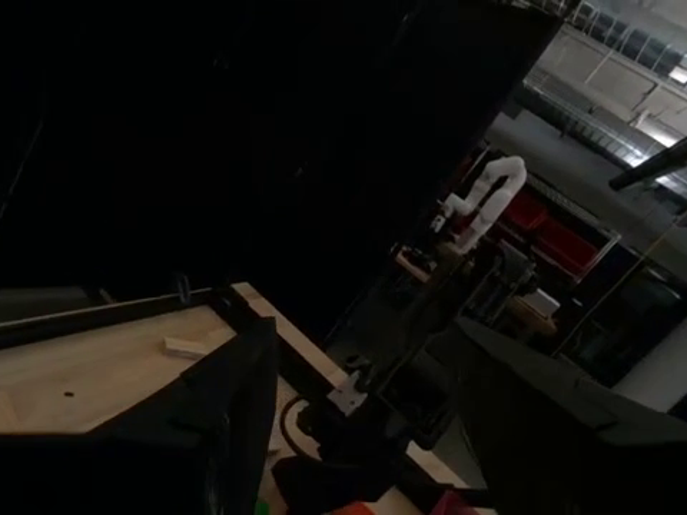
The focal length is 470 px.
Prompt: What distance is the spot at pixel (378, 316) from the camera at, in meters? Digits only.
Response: 3.553

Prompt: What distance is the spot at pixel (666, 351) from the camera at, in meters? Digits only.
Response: 4.957

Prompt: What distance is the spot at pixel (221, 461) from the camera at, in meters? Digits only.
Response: 0.064

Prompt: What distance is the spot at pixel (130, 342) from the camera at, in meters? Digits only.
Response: 0.656

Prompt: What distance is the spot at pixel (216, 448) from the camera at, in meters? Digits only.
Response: 0.061

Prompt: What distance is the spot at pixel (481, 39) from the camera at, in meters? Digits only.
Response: 1.241

